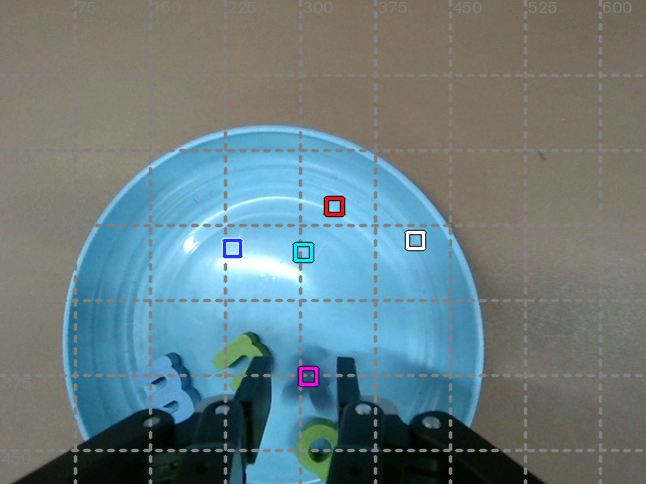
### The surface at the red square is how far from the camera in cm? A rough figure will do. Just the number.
20

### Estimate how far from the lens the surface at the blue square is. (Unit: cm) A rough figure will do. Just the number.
21

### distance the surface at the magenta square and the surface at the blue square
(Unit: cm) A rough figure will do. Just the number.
8

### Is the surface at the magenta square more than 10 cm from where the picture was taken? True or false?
true

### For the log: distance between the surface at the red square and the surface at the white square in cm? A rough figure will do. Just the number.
4

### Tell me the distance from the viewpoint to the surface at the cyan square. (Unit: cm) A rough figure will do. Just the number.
20

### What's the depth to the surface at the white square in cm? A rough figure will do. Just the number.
18

